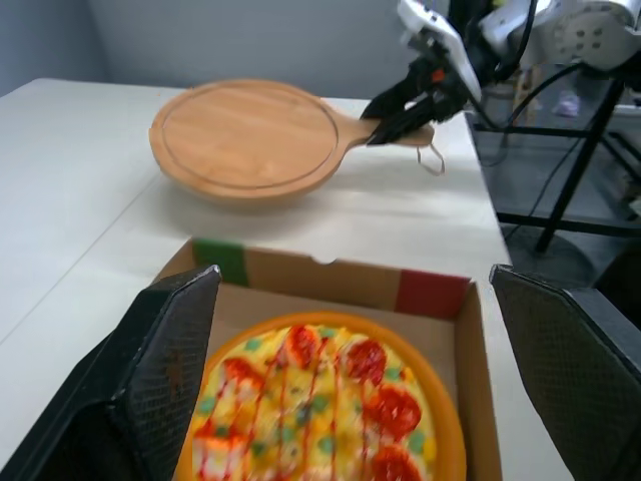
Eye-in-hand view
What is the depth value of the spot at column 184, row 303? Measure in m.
Around 0.076 meters.
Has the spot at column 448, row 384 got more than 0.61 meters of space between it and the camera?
No.
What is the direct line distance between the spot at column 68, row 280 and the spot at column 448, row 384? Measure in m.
Around 0.322 meters.
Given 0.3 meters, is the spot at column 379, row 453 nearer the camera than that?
Yes.
